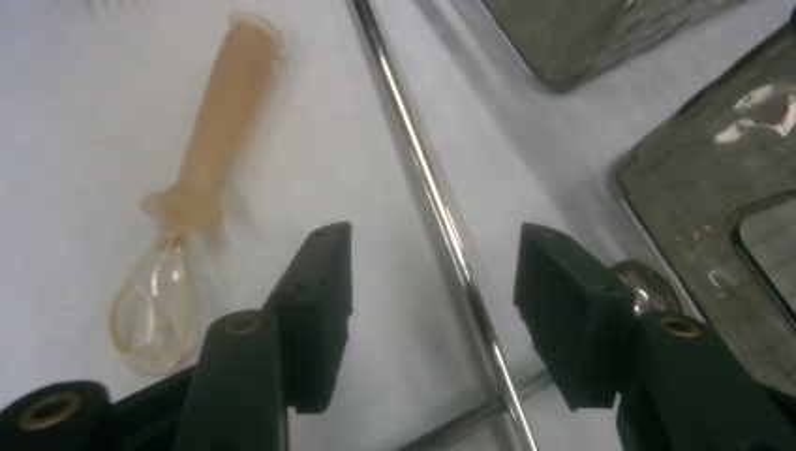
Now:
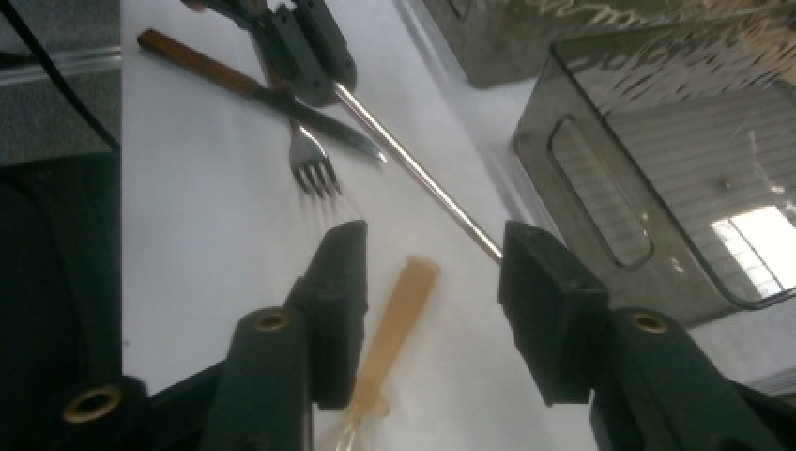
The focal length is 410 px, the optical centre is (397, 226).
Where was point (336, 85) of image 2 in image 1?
moved
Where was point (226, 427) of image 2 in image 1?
on the gripper
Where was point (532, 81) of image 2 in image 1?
out of view
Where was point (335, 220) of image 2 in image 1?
[137, 5]
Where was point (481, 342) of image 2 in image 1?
[355, 122]
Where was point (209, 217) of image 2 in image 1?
out of view
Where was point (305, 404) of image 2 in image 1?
on the gripper
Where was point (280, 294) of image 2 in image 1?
[73, 112]
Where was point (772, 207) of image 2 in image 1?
out of view
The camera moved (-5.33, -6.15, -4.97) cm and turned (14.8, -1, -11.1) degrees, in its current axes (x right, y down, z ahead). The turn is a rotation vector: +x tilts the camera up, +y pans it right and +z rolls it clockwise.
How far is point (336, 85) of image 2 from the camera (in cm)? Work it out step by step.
Same point in image 1: it moved, so can't triangulate
Depth by eye ≈ 17.6 cm
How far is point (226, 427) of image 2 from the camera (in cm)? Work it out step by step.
Same point in image 1: it moves with the camera, so can't triangulate
Depth by eye ≈ 4.8 cm
